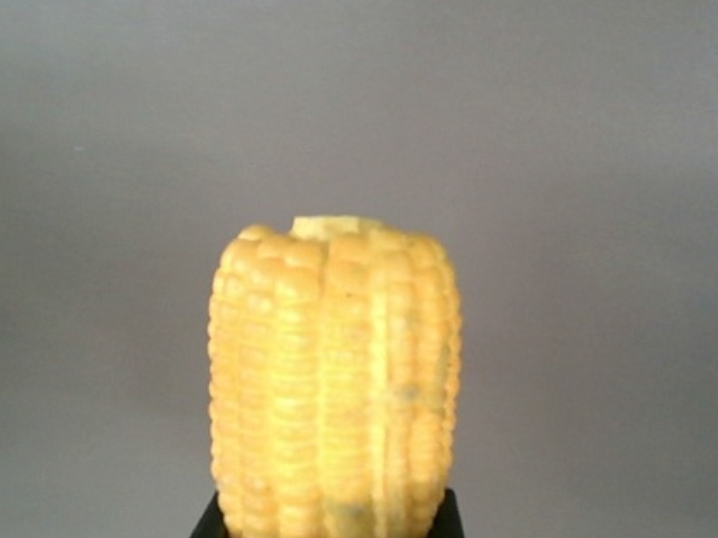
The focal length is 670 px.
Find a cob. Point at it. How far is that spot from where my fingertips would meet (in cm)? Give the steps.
Where the fingertips would meet: at (339, 526), depth ≈ 16.4 cm
Cob: at (334, 313), depth ≈ 12.6 cm
Ahead = object depth - fingertip depth = 12.6 - 16.4 = -3.8 cm
Right of the fingertips ≈ 0.2 cm
Down from the fingertips ≈ -5.4 cm
Straight-line distance = √(ahead² + right² + down²) = √((-3.8)² + 0.2² + (-5.4)²) = 6.6 cm
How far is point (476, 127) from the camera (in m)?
0.369
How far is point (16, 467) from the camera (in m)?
0.478
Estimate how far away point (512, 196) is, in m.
0.378
